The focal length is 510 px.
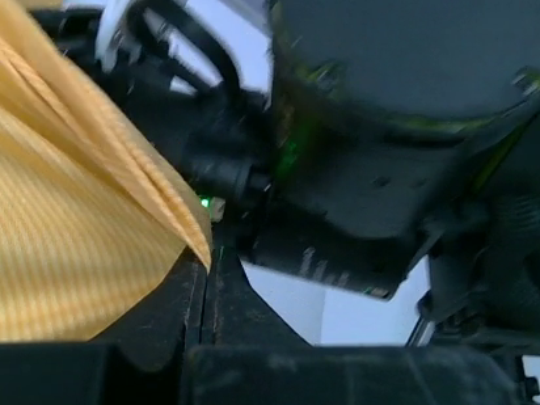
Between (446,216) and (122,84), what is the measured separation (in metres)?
0.10

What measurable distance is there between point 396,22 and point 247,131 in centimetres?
6.8

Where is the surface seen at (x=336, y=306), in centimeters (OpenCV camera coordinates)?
(6.9, 10.9, 55.2)

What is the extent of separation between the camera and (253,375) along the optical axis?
1.28 inches

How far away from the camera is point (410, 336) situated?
0.56 metres

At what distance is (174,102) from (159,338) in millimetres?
106

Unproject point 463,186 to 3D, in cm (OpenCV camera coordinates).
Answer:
(5.0, -0.4, 13.7)

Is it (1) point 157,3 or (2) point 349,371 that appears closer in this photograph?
(2) point 349,371

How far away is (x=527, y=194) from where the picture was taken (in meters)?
0.14

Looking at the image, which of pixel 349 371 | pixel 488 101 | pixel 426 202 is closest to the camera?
pixel 349 371

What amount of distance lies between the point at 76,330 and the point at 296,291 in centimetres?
40.6

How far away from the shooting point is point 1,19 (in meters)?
0.14

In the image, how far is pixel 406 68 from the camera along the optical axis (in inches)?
3.79

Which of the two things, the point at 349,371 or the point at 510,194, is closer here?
the point at 349,371

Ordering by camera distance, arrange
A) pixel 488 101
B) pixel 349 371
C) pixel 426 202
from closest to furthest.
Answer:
pixel 349 371, pixel 488 101, pixel 426 202

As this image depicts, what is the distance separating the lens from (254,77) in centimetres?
64.0

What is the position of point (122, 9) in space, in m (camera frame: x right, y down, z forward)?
(-0.045, -0.059, 0.153)

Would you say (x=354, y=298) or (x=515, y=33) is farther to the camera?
(x=354, y=298)

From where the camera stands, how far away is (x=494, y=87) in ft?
0.31

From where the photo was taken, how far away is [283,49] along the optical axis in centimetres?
9.9

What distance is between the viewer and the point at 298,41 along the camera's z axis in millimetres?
98

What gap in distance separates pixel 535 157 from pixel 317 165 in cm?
5.1

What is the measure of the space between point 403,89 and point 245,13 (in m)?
0.64
